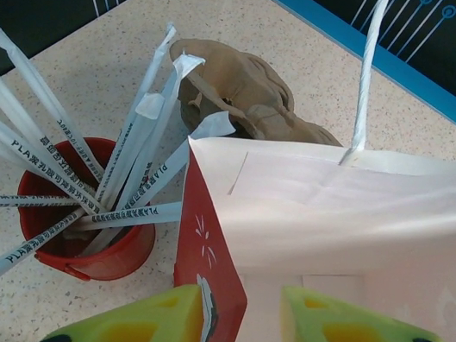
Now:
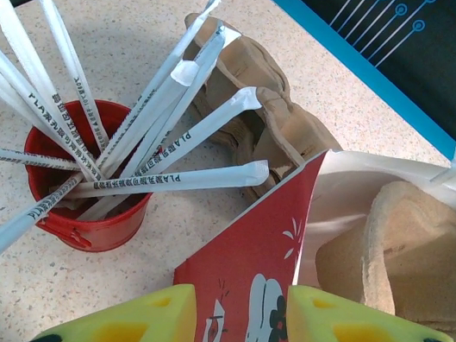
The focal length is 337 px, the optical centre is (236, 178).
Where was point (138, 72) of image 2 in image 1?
hidden
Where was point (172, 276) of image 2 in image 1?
hidden
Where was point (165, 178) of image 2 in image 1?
[146, 211]
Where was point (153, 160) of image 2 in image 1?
[138, 192]
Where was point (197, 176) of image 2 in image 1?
[171, 209]
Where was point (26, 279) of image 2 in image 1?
[44, 308]
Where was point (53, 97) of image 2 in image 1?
[41, 140]
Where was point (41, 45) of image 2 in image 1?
[59, 85]
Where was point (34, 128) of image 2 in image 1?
[26, 171]
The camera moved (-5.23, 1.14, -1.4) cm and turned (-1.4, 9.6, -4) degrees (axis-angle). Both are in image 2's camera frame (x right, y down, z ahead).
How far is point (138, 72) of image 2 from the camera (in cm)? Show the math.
Match in image 1: hidden, so can't triangulate
Depth ≈ 41.3 cm
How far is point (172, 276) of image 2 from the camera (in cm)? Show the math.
Match in image 1: hidden, so can't triangulate
Depth ≈ 33.6 cm
